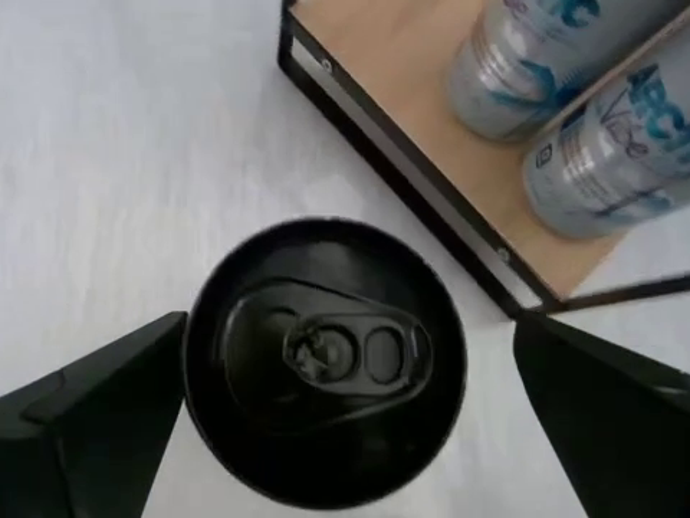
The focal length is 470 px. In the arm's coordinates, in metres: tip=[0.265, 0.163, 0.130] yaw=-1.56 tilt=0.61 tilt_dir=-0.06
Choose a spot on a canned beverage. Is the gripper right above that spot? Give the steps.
Canned beverage: pixel (324, 359)
Going straight down, the gripper lands at: (360, 339)
Offset right in the image ≈ -0.010 m
Offset up in the image ≈ -0.005 m
Image right, in the arm's axes = (cos(yaw), sin(yaw)) = (cos(-1.56), sin(-1.56)) = (0.011, -1.000)
Image up, in the arm's axes = (-sin(yaw), cos(yaw)) = (1.000, 0.011)
Move = offset right × image right + offset up × image up = -0.010 × (0.011, -1.000) + (-0.005) × (1.000, 0.011) = (-0.005, 0.010) m
New position = tip + move = (0.265, 0.163) + (-0.005, 0.010) = (0.260, 0.173) m
Length of the move = √((-0.005)² + 0.010²) = 0.011 m
Lined up (within 0.02 m)? 0.011 < 0.02, so yes
